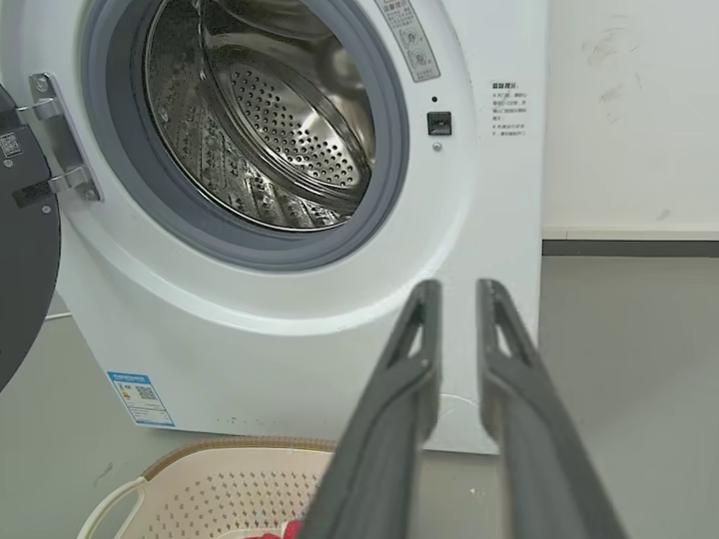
Question: What depth does the camera see pixel column 231, row 496 at, in centimetres?
Answer: 64.5 centimeters.

Question: I want to know how far pixel column 561, row 165 is from the camera. In centimetres, please.
Answer: 98.9 centimeters.

Question: Between pixel column 561, row 165 and pixel column 691, row 220, how far is it, in centimetres?
Answer: 31.5 centimeters.

Question: Quick one: depth of pixel column 608, row 271, in centimetres?
Answer: 101.9 centimeters.

Question: what's the real distance pixel column 567, row 357 to pixel column 231, row 496
In centimetres, please.
Answer: 56.6 centimeters.

Question: Which one is deeper in the image, pixel column 691, row 220 or pixel column 605, row 11?
Answer: Pixel column 691, row 220.

Question: Which sits closer to the camera, pixel column 581, row 164 or pixel column 567, row 357, in this frame?
Answer: Pixel column 567, row 357.

